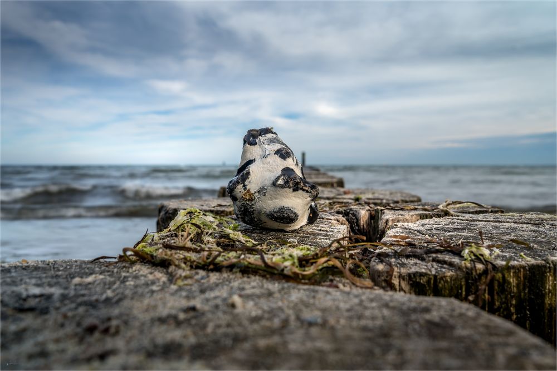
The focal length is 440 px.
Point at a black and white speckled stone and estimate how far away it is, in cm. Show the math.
Position in the image: (271, 185)
Opposite edges: (248, 130), (291, 229)
Size in pixels = sqrt((291 - 248)**2 + (229 - 130)**2) = 108 px
Physical size ~ 11.3 cm
Distance from the camera = focal length * physical size / size in pixels = 440 * 11.3 / 108 = 46.0 cm
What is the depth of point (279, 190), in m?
0.450
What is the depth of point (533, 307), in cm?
34.2
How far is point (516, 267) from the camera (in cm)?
33.9
